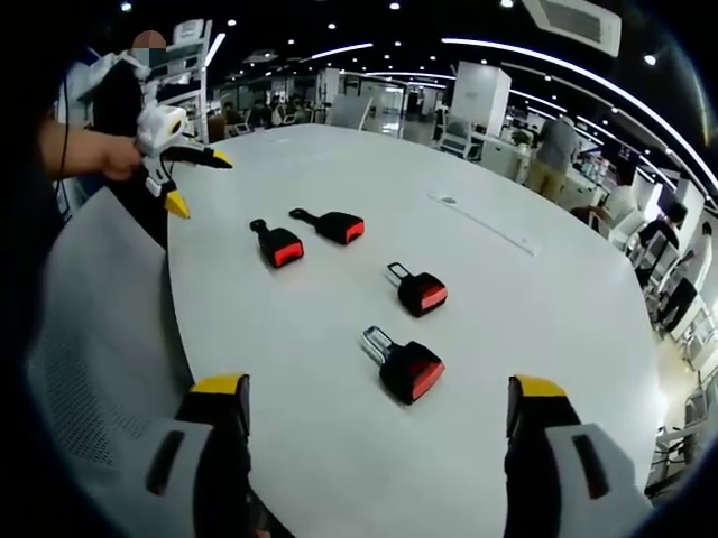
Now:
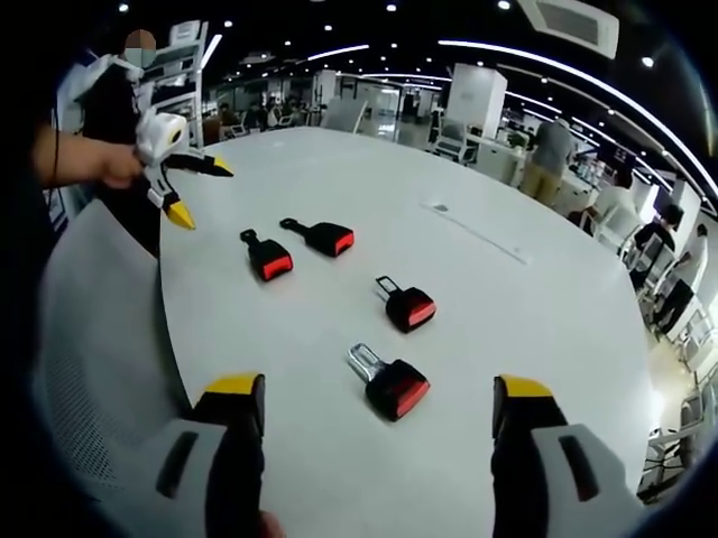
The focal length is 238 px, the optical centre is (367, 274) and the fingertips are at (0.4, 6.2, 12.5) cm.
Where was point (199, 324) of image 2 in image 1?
[207, 310]
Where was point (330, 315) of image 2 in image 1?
[342, 300]
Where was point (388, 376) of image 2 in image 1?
[402, 358]
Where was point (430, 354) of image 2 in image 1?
[443, 338]
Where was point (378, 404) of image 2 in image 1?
[392, 386]
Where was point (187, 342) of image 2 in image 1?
[195, 327]
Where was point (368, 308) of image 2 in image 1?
[380, 293]
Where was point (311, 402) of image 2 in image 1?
[323, 387]
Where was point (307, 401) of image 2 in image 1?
[319, 386]
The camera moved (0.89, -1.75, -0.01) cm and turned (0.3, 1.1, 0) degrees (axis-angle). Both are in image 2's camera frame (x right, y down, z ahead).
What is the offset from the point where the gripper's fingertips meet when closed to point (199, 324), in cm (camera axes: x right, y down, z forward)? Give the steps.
Match in image 1: (207, 310)
Lens distortion: too large to triangulate
Depth by eye ≈ 24.5 cm
Right of the camera ≈ -21.5 cm
Down from the camera ≈ 6.4 cm
From the fingertips = (right, down, depth) - fingertips = (-21.5, 6.4, 24.5) - (0.4, 6.2, 12.5) = (-21.9, 0.2, 12.0) cm
Is that point where the fingertips would close? no
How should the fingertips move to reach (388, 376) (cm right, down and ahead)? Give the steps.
Match in image 1: (402, 358)
Lens distortion: too large to triangulate
Depth by eye ≈ 20.6 cm
Right of the camera ≈ 2.0 cm
Down from the camera ≈ 9.5 cm
From the fingertips = (right, down, depth) - fingertips = (2.0, 9.5, 20.6) - (0.4, 6.2, 12.5) = (1.6, 3.3, 8.1) cm
Is that point where the fingertips would close? no
